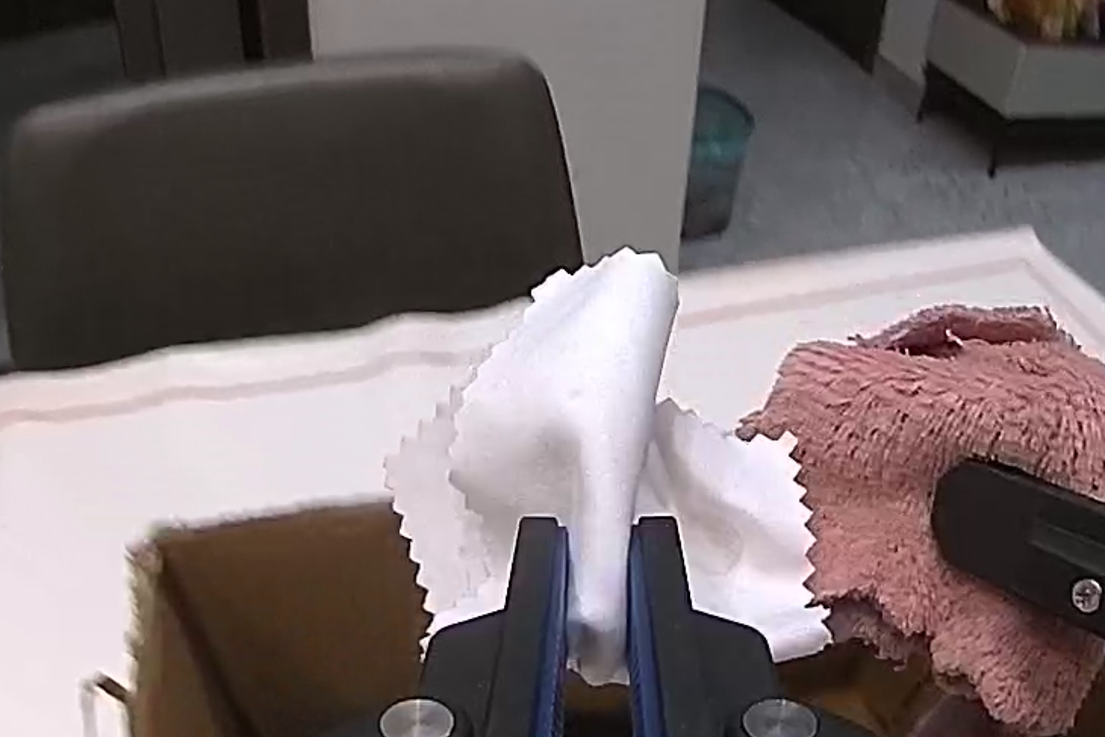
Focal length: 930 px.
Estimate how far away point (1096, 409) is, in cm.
13.2
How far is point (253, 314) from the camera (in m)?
0.56
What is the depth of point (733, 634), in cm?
9.5
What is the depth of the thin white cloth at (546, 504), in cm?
14.4
